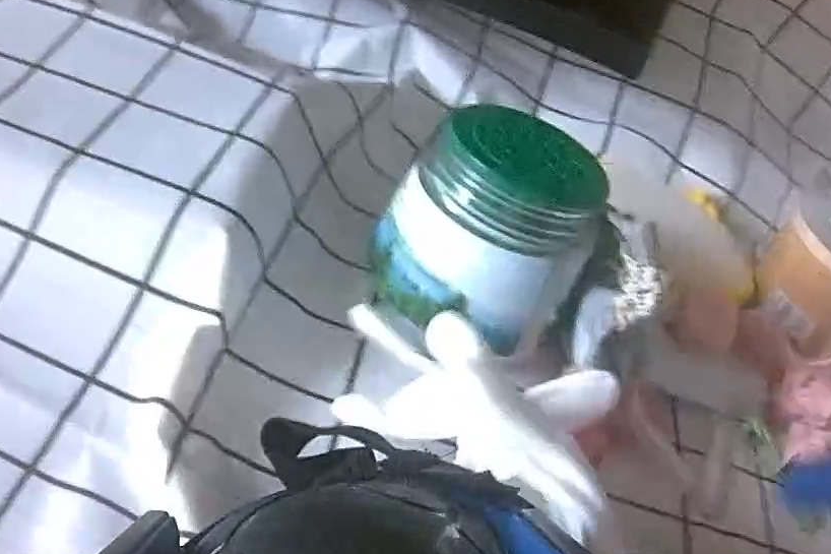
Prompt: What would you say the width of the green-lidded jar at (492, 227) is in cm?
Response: 7.1 cm.

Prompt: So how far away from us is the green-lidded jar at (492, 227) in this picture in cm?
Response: 25.3 cm.

